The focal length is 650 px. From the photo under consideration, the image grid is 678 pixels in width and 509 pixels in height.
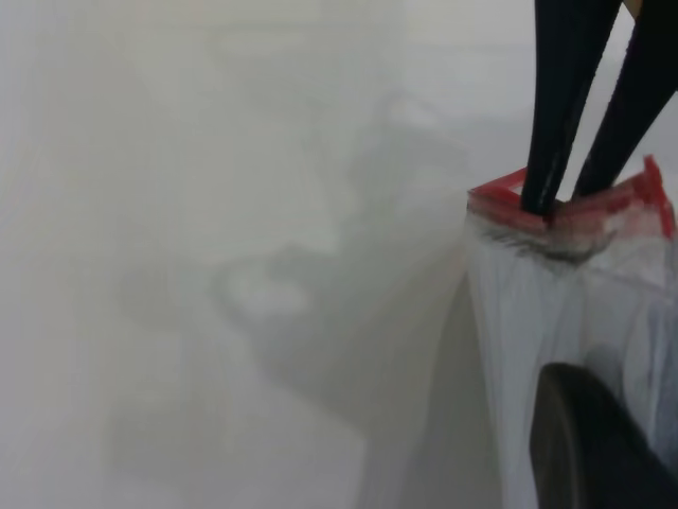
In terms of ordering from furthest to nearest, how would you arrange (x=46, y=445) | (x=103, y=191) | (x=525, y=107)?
(x=525, y=107), (x=103, y=191), (x=46, y=445)

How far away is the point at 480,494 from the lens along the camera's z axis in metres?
0.288

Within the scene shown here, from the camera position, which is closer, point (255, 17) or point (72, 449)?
point (72, 449)

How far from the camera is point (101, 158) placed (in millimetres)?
380

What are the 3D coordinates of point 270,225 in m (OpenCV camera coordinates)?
(-0.043, -0.021, 0.367)

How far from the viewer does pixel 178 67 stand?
0.442 meters

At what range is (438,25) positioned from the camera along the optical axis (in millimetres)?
519

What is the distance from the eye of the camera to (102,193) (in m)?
0.364

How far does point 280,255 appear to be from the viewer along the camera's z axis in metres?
0.354

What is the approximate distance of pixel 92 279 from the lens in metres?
0.328

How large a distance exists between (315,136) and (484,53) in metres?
0.172

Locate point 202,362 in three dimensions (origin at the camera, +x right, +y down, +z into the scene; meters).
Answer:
(-0.068, 0.047, 0.308)

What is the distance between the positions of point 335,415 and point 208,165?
0.571ft

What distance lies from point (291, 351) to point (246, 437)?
4.8cm

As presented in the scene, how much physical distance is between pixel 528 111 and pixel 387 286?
199 millimetres

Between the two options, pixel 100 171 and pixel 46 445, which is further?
pixel 100 171

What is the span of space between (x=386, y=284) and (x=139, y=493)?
0.159 meters

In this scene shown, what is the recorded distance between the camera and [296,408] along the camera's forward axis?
30.0cm

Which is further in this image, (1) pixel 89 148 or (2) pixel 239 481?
(1) pixel 89 148

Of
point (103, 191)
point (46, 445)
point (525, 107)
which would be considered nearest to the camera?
point (46, 445)

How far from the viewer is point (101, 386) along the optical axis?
294 mm

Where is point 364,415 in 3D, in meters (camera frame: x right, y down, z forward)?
(0.009, 0.071, 0.303)

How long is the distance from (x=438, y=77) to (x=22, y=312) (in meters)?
0.318
